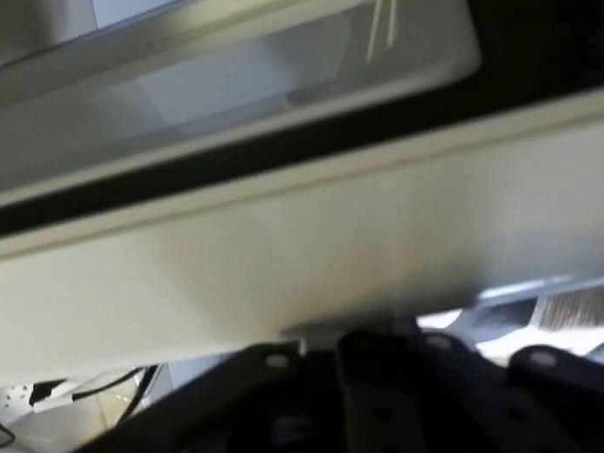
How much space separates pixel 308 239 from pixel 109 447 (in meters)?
0.052

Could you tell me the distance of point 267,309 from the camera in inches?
5.26

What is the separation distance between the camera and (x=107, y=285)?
5.13 inches

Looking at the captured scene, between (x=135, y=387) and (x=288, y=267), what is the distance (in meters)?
0.510

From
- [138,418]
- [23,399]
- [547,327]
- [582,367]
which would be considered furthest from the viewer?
[547,327]

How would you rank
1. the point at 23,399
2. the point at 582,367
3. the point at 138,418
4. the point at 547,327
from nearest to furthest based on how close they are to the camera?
the point at 138,418
the point at 582,367
the point at 23,399
the point at 547,327

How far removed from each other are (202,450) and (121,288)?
0.153ft

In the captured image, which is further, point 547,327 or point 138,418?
point 547,327

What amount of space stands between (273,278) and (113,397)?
20.89 inches

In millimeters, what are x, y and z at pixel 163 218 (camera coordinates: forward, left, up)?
(120, 27, 2)

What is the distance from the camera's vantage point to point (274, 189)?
11.5cm

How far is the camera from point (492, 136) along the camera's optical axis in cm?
10.8

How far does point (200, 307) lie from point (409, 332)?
0.045m

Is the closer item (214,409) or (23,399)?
(214,409)

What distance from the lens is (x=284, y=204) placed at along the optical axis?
4.58 inches

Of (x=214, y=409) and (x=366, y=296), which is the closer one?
(x=214, y=409)

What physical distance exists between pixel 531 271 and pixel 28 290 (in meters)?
0.103

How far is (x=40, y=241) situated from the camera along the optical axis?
0.125m

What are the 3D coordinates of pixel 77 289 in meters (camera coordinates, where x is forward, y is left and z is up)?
(0.132, 0.048, -0.014)

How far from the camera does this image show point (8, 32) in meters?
0.415

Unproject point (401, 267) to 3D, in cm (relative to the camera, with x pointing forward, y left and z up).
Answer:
(12.5, -1.9, -0.8)

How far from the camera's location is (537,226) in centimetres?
11.9

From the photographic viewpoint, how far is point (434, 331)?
5.35 inches
